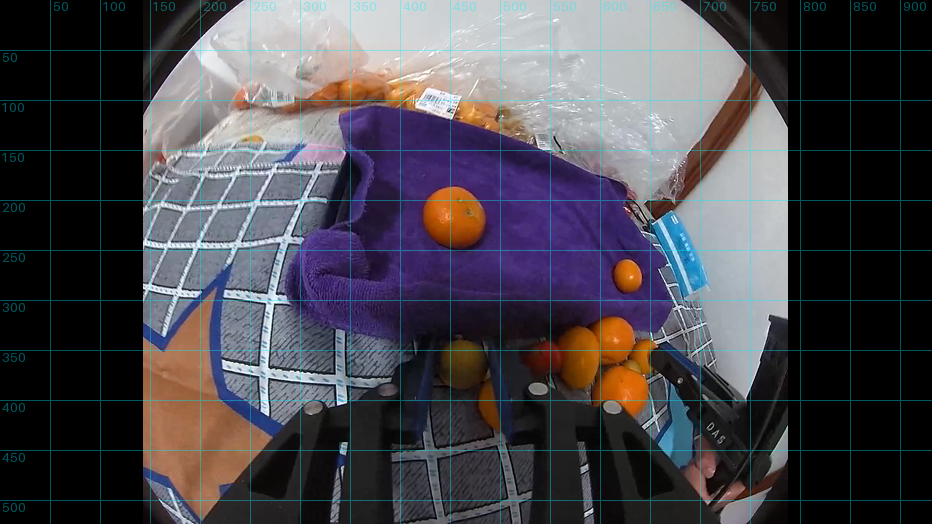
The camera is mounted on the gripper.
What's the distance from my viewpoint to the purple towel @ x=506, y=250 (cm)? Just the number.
18.7
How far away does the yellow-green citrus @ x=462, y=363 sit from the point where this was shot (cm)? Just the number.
11.2
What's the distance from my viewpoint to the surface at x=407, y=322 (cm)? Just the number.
11.1
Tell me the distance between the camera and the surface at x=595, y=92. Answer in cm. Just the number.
24.0
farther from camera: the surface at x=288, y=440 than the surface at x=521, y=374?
Nope.
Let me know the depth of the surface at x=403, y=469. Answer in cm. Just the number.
8.9
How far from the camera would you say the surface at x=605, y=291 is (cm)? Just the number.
20.9
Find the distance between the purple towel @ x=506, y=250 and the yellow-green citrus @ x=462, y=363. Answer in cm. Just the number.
10.3
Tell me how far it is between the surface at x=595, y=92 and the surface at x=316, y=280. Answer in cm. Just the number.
40.2
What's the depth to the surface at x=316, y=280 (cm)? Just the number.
8.8
